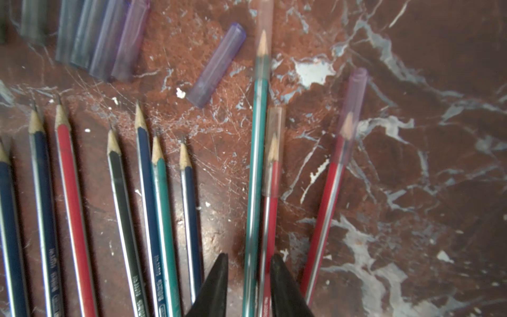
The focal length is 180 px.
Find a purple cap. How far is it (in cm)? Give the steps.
Pixel: (199, 95)
Endpoints: (193, 104), (242, 27)
Span in the image = √((242 - 193)² + (104 - 27)²) = 91 px
Physical span ≈ 5.0 cm
Distance = focal length · physical span / span in the image = 180 · 5.0 / 91 = 9.9 cm
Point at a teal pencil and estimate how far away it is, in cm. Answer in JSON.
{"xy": [169, 273], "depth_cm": 10.5}
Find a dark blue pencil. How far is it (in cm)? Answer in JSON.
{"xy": [43, 185], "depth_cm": 11.2}
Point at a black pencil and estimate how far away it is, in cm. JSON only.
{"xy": [131, 256], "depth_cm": 10.7}
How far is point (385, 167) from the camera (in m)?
0.099
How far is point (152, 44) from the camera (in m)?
0.108
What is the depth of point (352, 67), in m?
0.099
